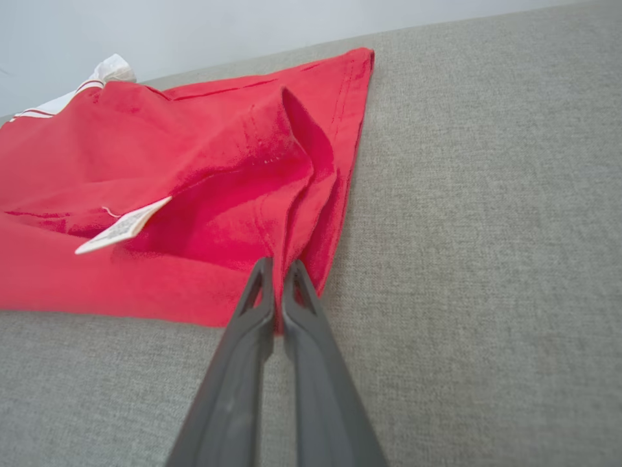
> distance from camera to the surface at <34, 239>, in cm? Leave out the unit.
16
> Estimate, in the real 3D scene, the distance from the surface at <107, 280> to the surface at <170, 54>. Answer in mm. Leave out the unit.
422
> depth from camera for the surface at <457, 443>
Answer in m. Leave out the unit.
0.09
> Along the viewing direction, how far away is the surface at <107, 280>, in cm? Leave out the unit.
14
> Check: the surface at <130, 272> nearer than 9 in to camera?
yes
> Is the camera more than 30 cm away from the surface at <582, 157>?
no
